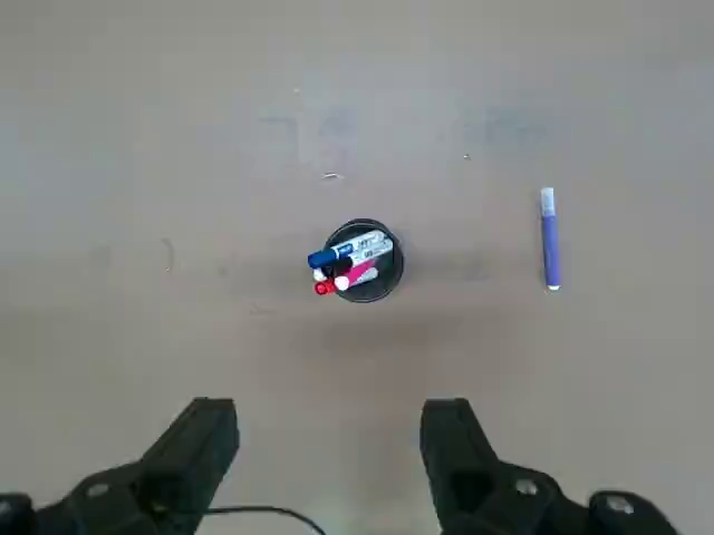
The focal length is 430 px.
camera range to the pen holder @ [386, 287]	56.0 centimetres
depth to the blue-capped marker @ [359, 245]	49.4 centimetres
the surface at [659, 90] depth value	51.7 centimetres
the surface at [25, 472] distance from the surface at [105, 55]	61.6 centimetres
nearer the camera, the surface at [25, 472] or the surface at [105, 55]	The surface at [105, 55]
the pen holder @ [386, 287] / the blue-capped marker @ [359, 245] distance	8.9 centimetres
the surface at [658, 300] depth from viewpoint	56.9 centimetres
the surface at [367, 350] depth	59.5 centimetres
